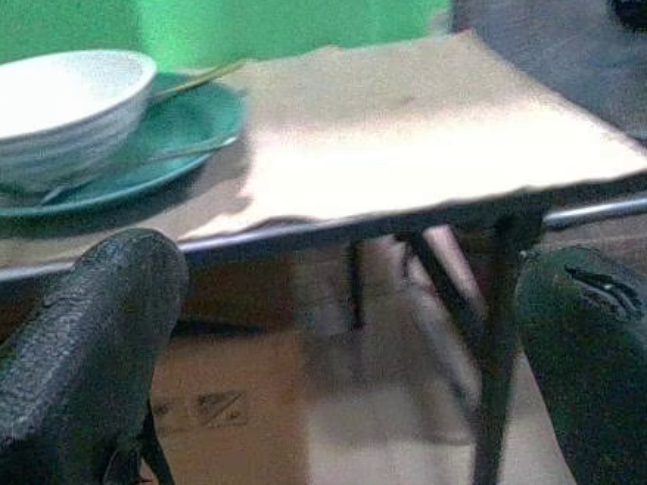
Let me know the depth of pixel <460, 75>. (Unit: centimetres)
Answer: I'd say 54.0 centimetres.
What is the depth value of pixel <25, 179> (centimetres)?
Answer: 35.3 centimetres, roughly.
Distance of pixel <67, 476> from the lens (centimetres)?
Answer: It's about 6.3 centimetres away.
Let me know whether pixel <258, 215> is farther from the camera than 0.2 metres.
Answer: yes
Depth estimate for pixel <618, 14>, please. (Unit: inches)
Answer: Approximately 27.1 inches.
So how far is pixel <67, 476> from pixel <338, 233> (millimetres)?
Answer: About 297 millimetres, straight-line.
